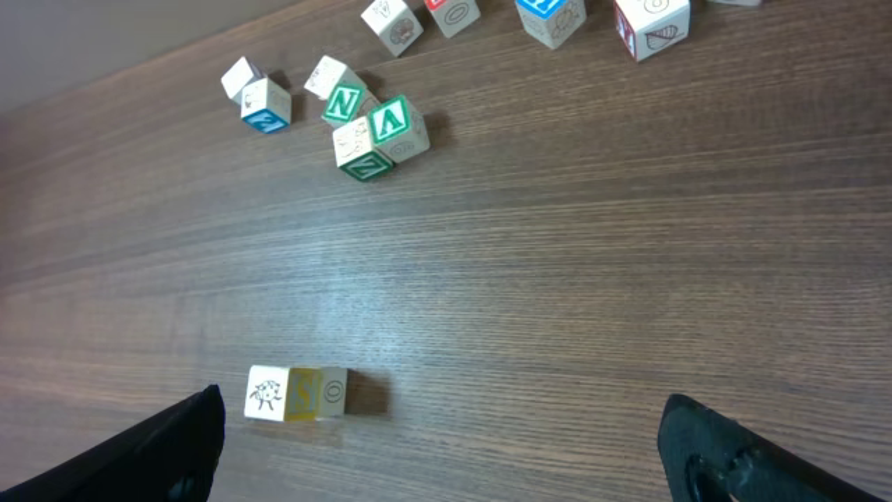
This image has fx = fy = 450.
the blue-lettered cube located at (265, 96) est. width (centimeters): 3.9
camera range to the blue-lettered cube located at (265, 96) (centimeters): 37.4
